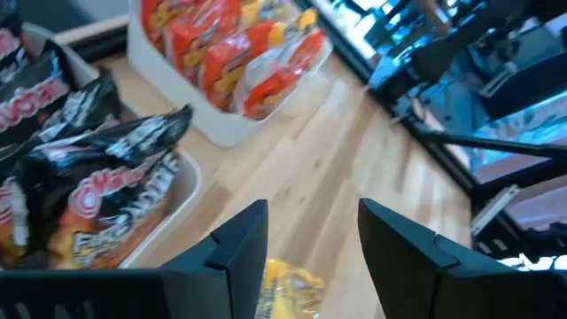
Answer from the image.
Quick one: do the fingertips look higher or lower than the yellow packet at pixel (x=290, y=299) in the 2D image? Higher
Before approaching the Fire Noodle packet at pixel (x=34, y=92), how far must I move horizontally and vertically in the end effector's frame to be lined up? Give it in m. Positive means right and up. (-0.189, 0.033)
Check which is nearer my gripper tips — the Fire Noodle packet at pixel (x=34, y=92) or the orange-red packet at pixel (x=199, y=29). Fire Noodle packet
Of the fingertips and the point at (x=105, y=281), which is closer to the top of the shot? The fingertips
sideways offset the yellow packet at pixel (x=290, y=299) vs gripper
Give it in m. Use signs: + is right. -0.007
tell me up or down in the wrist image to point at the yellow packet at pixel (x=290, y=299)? down
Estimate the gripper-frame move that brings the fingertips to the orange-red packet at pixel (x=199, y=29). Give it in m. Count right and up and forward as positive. (-0.108, 0.086, 0.253)
